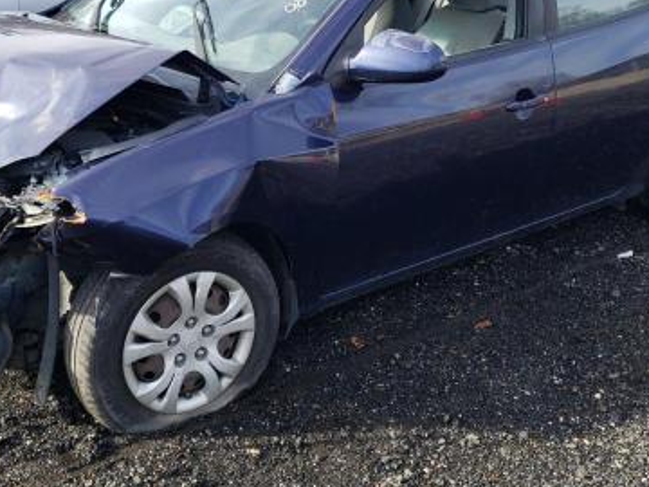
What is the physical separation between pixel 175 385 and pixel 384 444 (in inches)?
27.9

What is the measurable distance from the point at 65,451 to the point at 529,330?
6.23ft

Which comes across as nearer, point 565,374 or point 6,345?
point 6,345

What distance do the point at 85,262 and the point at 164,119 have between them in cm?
60

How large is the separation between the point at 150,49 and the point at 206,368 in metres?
1.10

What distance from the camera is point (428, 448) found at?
3.13 m

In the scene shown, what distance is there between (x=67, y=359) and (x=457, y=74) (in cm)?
178

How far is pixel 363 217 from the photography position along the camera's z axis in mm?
3431

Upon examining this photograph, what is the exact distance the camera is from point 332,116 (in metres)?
3.23

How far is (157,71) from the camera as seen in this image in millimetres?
3244

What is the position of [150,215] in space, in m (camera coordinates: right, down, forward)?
(-0.52, -0.08, 2.79)

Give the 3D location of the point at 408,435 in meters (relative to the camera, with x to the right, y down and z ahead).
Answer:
(0.27, 0.63, 3.19)

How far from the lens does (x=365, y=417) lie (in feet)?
10.7

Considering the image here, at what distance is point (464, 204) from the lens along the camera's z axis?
3.78 metres

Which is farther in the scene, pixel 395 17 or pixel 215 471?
pixel 395 17

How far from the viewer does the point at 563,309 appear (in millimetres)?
4093

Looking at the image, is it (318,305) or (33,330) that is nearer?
(33,330)

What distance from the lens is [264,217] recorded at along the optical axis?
123 inches

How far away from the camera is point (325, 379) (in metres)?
3.48

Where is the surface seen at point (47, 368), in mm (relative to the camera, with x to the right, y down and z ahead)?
(-846, 383, 2868)

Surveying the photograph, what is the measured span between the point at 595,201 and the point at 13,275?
280 cm
